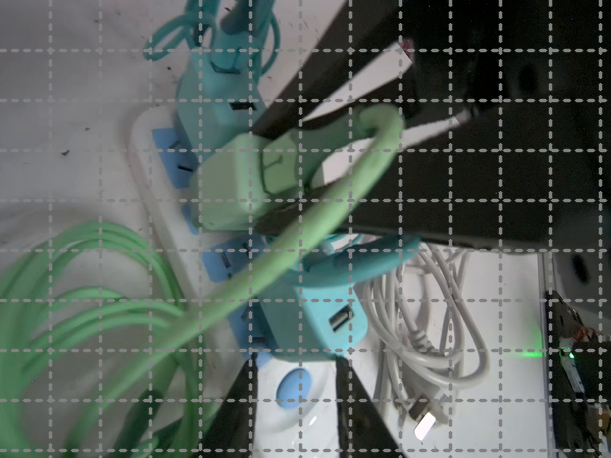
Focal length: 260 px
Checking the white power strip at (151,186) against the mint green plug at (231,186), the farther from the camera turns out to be the white power strip.
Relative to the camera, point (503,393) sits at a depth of 26.2 centimeters.
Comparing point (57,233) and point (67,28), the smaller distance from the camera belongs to point (57,233).
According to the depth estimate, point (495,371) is 26.7 centimeters from the camera.
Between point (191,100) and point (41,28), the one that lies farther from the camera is point (41,28).
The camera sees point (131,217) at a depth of 13.4 centimeters.
